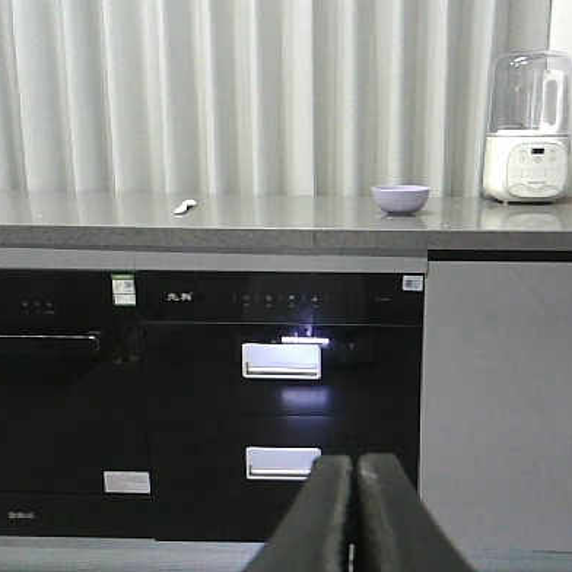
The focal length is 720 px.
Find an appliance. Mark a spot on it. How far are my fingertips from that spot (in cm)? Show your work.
Where the fingertips would meet: at (357, 508), depth ≈ 12.0 cm
Appliance: at (528, 130), depth ≈ 181.8 cm
Ahead = object depth − fingertip depth = 181.8 − 12.0 = 169.8 cm
Right of the fingertips ≈ 43.0 cm
Down from the fingertips ≈ -52.2 cm
Straight-line distance = √(ahead² + right² + down²) = √(169.8² + 43.0² + (-52.2)²) = 182.8 cm
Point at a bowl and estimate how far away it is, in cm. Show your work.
Position in the image: (402, 199)
Edges: (374, 200), (426, 200)
Size in pixels = 426 − 374 = 52 px
Physical size ≈ 11.6 cm
Distance = focal length × physical size / size in pixels = 720 × 11.6 / 52 = 160.6 cm
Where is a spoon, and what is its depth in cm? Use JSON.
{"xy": [183, 207], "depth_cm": 166.5}
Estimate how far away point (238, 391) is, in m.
1.55
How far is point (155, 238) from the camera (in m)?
1.44
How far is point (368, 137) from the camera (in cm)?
201.7
